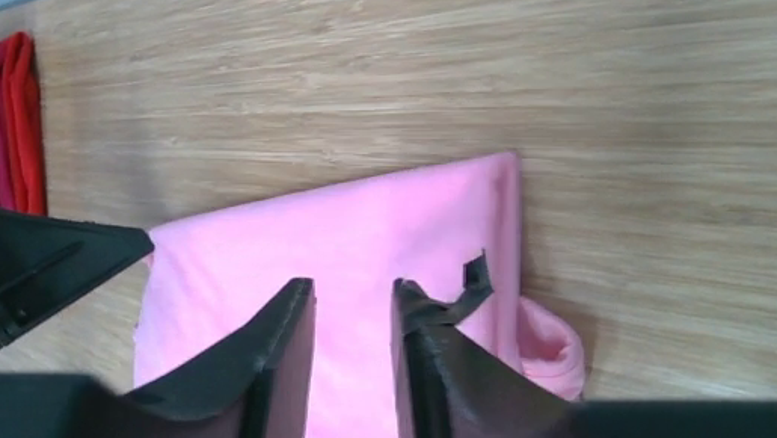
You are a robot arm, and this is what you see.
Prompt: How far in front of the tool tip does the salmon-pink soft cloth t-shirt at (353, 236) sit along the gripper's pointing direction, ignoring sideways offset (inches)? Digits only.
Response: 3.0

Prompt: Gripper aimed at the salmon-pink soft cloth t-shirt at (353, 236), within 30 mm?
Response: no

